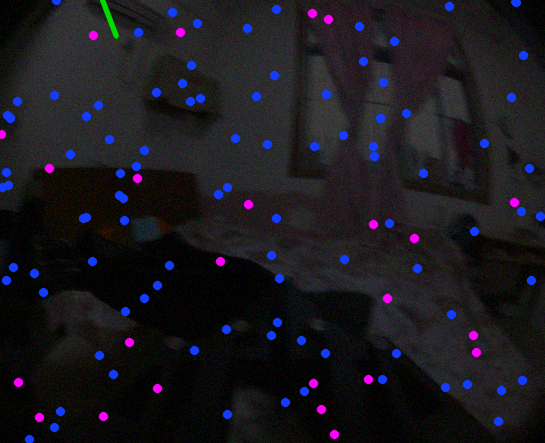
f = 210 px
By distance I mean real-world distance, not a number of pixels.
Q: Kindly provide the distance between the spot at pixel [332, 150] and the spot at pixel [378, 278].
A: Approximately 1.16 m.
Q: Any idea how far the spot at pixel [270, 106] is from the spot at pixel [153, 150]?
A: Approximately 1.04 m.
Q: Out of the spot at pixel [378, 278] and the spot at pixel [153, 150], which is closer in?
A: The spot at pixel [378, 278].
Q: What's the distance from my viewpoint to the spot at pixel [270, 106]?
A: Approximately 1.56 m.
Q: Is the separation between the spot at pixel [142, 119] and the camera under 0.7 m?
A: Nope.
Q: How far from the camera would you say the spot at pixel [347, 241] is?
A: Approximately 1.40 m.
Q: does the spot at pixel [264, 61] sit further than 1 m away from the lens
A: Yep.
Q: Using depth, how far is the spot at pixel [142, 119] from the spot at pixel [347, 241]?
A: Approximately 1.77 m.
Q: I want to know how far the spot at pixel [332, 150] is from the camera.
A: Approximately 1.53 m.
